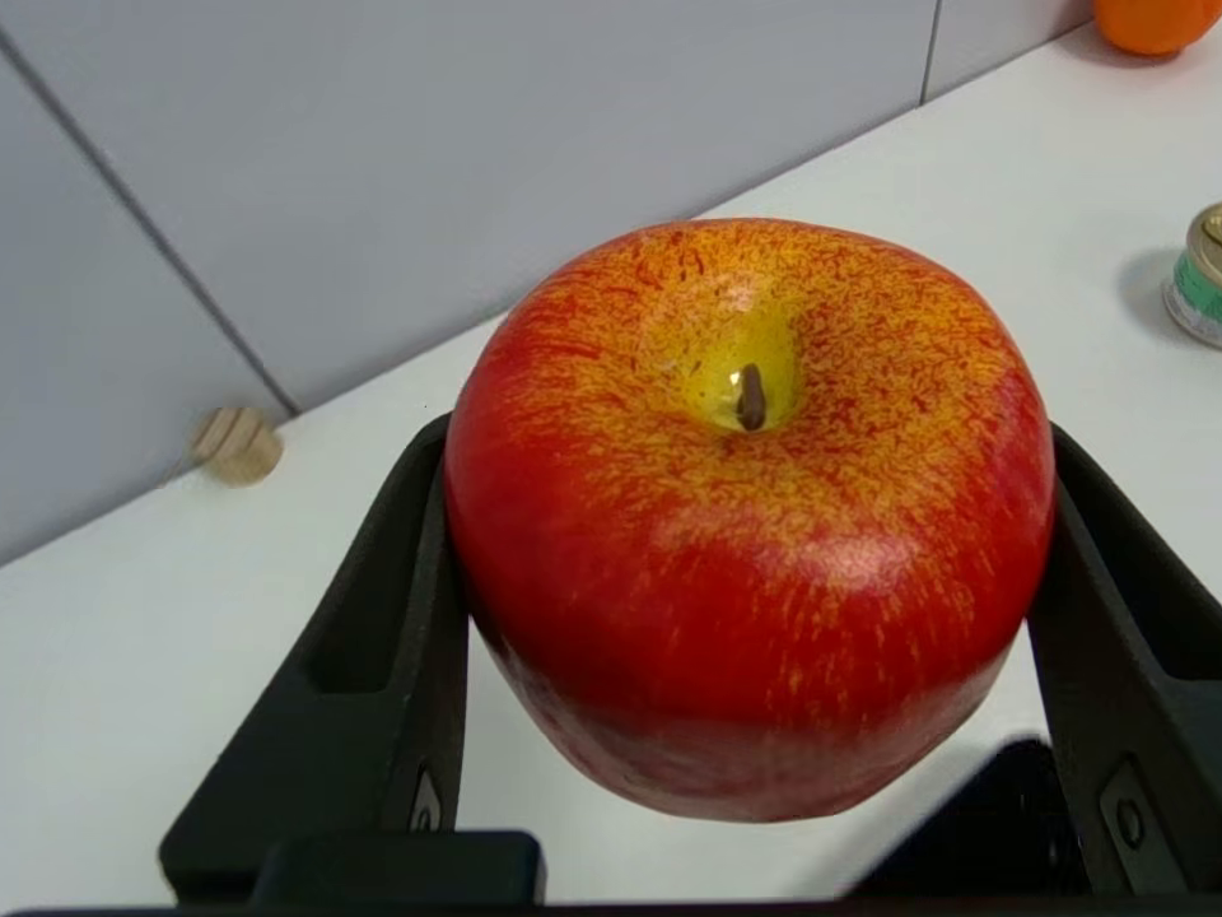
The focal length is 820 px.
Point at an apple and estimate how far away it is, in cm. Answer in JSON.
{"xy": [747, 510], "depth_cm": 7.7}
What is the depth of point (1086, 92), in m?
0.499
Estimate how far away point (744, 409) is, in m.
0.097
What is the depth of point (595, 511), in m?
0.079
